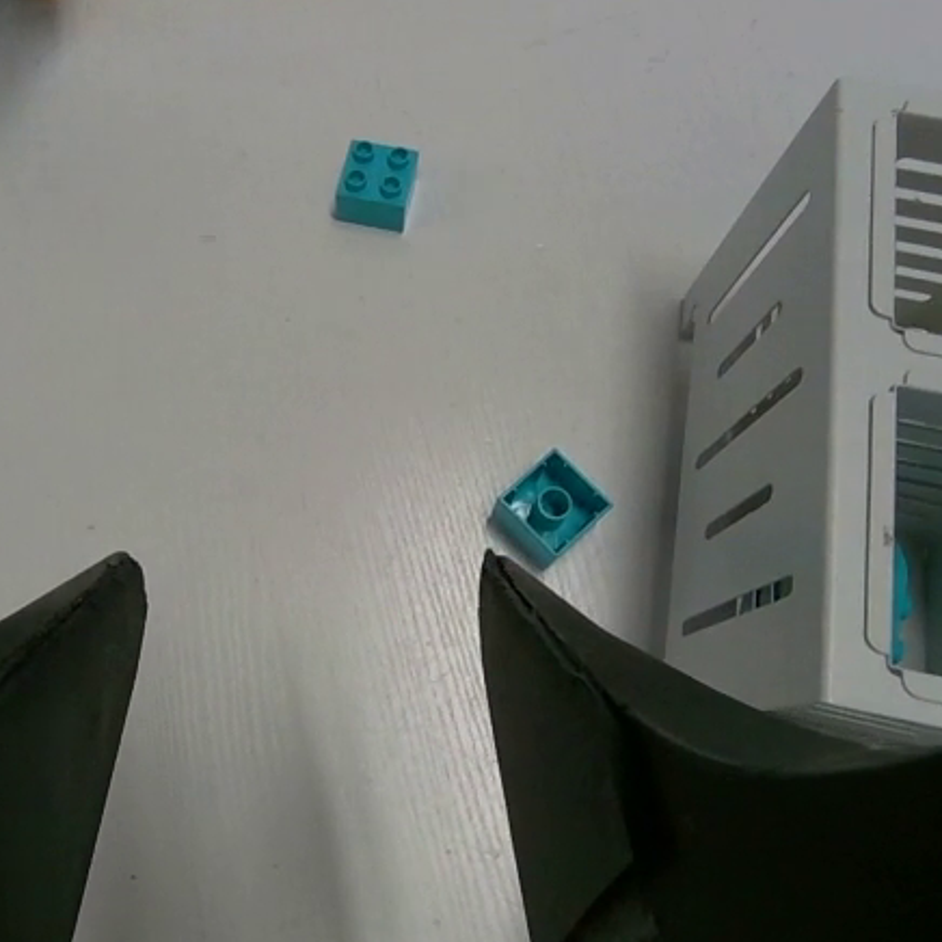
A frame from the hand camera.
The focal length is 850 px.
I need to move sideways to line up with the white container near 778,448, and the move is 131 millimeters to the right.
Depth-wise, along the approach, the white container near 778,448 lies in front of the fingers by 81 millimeters.
